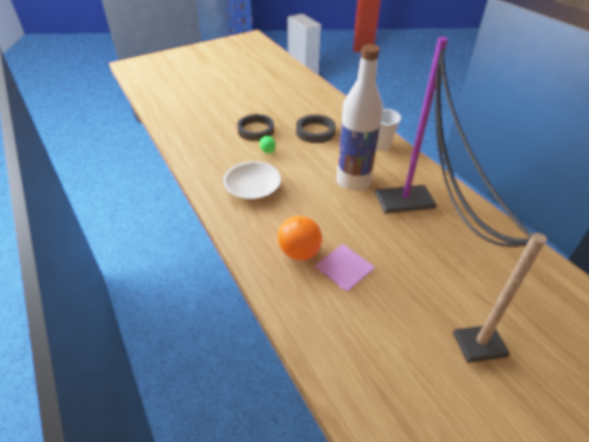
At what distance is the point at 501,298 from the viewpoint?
1.991 feet

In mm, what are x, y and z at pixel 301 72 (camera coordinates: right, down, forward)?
(22, -465, 1347)

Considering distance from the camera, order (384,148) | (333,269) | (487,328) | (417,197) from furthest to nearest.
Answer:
1. (384,148)
2. (417,197)
3. (333,269)
4. (487,328)

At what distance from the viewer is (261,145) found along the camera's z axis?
1022 mm

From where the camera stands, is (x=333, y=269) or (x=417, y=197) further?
(x=417, y=197)

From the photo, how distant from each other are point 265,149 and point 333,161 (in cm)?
16.1

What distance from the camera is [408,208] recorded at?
89.7 cm

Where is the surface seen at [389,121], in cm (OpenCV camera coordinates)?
(22.6, -23.9, 104.7)

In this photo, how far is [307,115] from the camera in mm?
1125

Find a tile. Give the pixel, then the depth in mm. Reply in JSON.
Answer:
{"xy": [344, 268], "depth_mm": 796}

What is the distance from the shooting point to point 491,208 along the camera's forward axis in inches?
36.09

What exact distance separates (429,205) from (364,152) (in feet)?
0.565

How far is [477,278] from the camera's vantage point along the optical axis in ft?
2.586

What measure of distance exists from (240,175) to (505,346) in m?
0.600

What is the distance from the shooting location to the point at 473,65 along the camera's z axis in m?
2.120

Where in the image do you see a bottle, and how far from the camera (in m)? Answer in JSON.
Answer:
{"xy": [360, 125], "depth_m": 0.836}

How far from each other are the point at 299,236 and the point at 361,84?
0.304m

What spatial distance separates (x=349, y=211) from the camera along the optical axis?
0.907 m

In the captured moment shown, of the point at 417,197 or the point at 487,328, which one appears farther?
the point at 417,197
